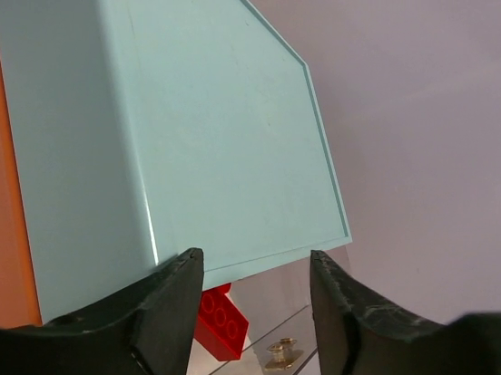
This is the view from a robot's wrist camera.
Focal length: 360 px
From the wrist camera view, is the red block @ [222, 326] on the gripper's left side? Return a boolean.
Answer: True
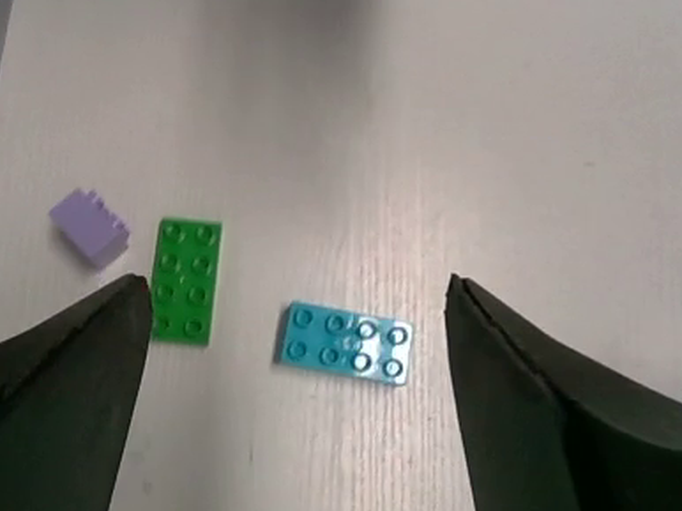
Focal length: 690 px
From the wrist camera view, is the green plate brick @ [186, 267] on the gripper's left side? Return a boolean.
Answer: True
